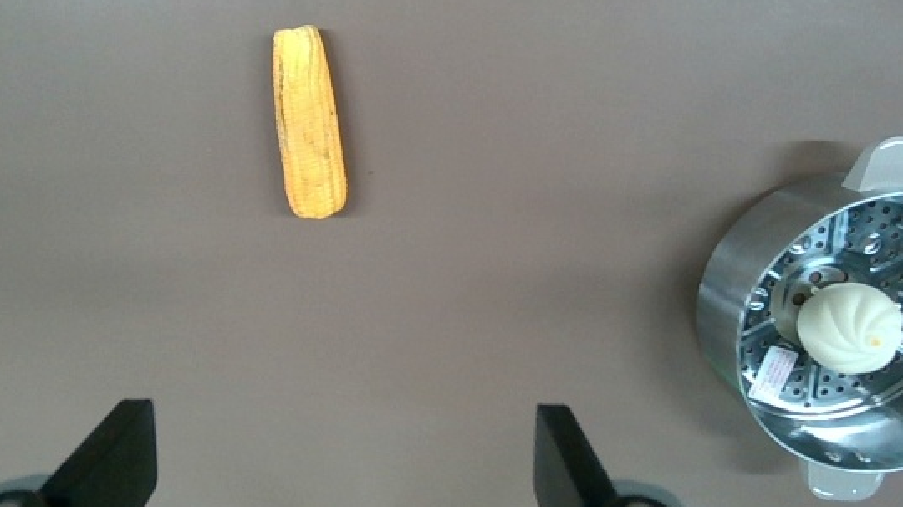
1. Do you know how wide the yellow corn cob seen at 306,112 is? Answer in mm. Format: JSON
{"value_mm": 49}
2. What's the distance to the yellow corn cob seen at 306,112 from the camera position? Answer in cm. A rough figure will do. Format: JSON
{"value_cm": 51}
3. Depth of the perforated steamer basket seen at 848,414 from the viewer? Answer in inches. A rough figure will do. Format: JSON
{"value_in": 23}
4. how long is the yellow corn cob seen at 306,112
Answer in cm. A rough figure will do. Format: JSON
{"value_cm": 15}
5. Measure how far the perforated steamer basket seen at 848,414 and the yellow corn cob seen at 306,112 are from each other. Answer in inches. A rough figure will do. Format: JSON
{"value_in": 22}
